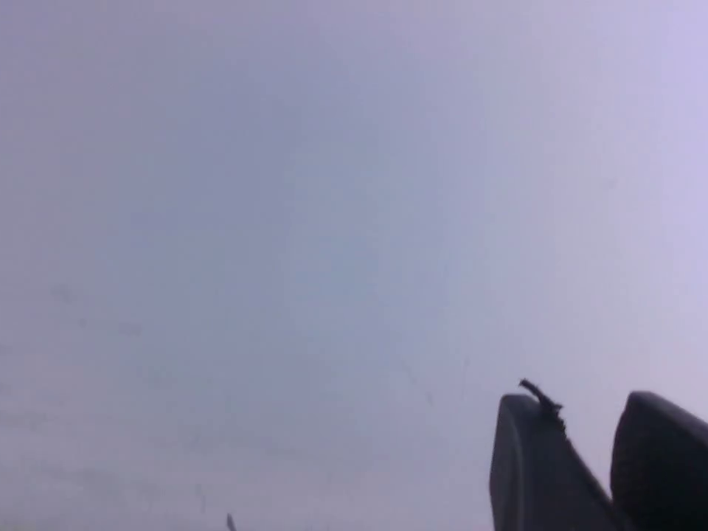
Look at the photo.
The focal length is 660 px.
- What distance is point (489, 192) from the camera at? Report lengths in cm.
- 67.1 cm.
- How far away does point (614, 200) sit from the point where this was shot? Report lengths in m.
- 0.682 m.
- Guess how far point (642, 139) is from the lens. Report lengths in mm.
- 679 mm.
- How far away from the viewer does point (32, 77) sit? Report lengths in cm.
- 62.0 cm.
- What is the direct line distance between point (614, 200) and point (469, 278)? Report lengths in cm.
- 16.4 cm.
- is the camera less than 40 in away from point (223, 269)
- Yes.
